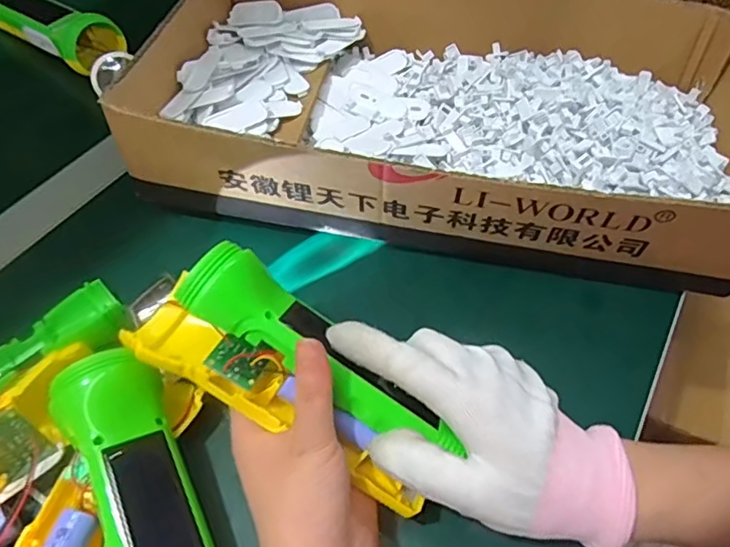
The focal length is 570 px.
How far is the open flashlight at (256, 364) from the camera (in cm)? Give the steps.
Edge pixels: (174, 284), (423, 505)
Real size ≈ 16.1 cm
Size in pixels = √((423 − 174)² + (505 − 284)²) = 333 px
Depth = focal length × real size ÷ size in pixels = 570 × 16.1 ÷ 333 = 27.6 cm
